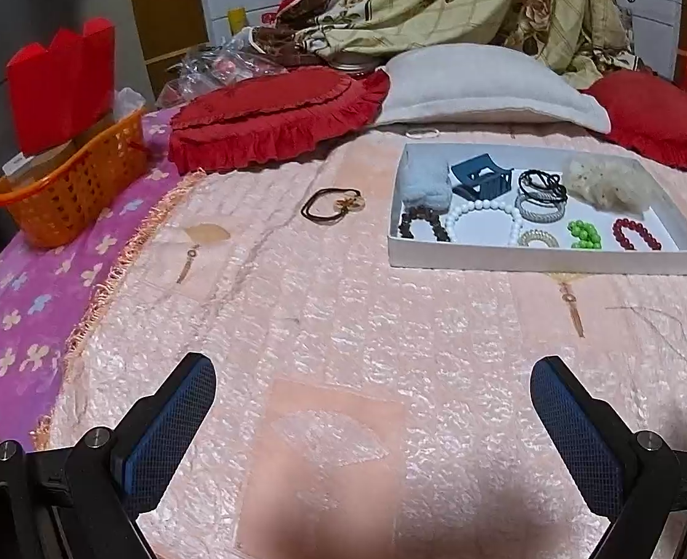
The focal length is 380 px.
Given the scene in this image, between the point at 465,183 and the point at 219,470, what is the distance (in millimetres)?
364

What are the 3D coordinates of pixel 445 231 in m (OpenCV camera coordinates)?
(0.101, -0.048, 0.365)

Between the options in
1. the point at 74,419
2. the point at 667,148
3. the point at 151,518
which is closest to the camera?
the point at 151,518

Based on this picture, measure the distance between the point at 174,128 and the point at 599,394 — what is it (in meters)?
0.682

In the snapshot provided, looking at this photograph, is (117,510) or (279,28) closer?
(117,510)

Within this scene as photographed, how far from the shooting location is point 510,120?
54.7 centimetres

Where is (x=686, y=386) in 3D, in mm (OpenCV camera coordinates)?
(264, 90, 196)

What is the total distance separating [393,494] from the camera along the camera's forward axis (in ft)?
0.658

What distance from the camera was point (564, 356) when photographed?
0.247 meters

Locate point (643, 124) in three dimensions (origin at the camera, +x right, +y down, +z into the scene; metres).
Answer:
(0.513, -0.262, 0.459)

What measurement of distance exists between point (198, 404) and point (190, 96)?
39.47 inches

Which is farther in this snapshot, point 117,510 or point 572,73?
point 572,73

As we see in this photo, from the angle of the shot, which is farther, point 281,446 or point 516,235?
point 516,235

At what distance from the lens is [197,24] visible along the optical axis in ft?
3.658

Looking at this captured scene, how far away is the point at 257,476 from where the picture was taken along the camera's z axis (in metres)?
0.218

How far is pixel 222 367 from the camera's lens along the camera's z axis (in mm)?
286

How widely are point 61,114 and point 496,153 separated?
643 mm

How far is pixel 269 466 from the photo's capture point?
0.731 ft

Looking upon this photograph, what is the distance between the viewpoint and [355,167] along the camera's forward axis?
482 mm

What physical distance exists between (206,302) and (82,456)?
0.290 metres

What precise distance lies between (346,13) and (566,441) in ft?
3.899

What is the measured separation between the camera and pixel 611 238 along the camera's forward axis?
328mm

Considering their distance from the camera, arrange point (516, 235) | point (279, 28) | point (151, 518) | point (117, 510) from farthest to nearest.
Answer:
point (279, 28) → point (516, 235) → point (151, 518) → point (117, 510)
